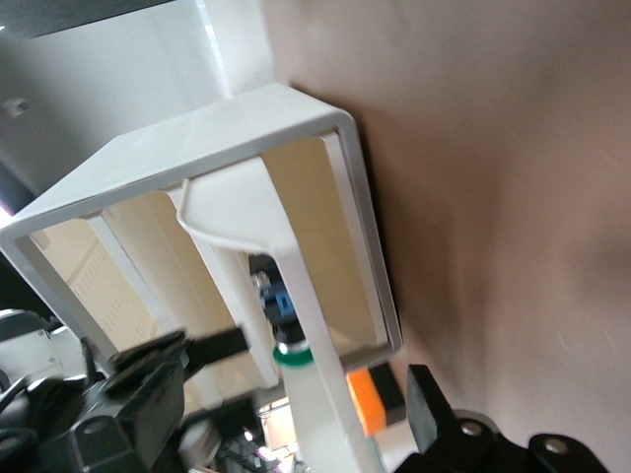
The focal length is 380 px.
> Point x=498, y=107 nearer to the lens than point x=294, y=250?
yes
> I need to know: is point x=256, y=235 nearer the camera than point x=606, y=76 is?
no
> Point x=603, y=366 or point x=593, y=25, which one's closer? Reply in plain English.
Point x=593, y=25.
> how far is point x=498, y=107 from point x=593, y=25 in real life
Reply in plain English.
It comes to 4.7 centimetres.
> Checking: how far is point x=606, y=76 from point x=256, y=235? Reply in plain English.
I get 16.0 centimetres.
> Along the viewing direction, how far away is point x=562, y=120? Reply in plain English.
Point x=562, y=120 sits about 11.9 centimetres away.
